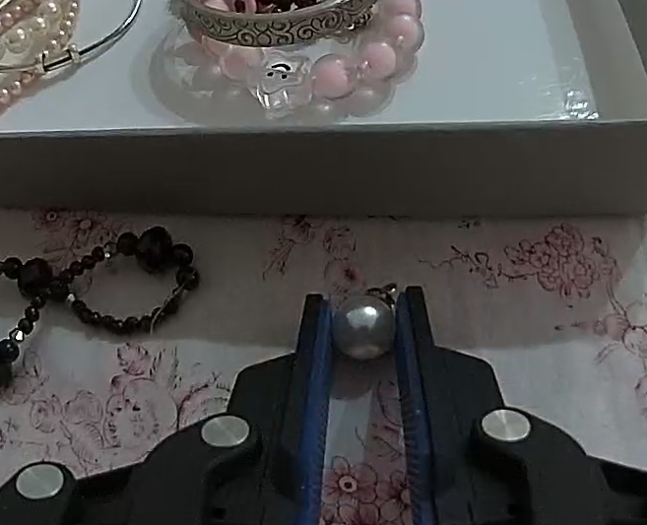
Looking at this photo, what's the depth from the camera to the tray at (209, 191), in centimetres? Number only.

14.0

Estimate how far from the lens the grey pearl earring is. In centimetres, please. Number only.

12.4

